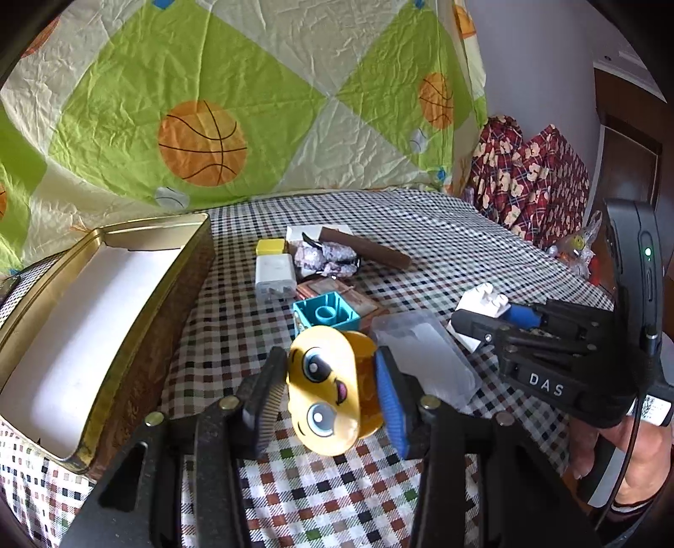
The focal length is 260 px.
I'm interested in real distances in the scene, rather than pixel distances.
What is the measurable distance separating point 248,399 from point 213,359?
10.8 cm

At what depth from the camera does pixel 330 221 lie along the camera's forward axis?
0.40m

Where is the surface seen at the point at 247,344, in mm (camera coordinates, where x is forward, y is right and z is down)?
(185, -62, 42)

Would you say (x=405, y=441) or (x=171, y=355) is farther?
(x=171, y=355)

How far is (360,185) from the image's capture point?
53.7 cm

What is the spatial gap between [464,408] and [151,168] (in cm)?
51.0

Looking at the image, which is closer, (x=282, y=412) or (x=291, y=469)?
(x=291, y=469)

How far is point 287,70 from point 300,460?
524mm

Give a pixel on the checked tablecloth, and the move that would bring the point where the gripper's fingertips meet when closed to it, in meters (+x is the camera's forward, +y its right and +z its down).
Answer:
(442, 253), offset (0.203, 0.159, -0.083)

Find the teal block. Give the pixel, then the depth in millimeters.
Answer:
(327, 314), 160 millimeters

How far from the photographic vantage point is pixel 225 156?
374mm

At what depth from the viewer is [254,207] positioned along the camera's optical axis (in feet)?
1.46

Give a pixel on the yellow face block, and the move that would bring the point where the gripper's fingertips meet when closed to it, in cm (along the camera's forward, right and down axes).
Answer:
(327, 390), offset (-2.7, -0.1, 0.9)

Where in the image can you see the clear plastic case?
[426,358]

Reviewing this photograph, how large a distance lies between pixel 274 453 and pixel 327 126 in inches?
19.96

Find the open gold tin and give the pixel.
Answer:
(97, 304)

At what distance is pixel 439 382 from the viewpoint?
14.7 centimetres

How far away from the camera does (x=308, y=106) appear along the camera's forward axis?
38.7cm

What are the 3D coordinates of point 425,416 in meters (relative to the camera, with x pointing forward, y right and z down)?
(0.070, 0.030, 0.040)

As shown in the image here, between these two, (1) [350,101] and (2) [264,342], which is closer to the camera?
(2) [264,342]

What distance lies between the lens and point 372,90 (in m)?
0.41

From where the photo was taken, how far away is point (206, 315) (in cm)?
20.6
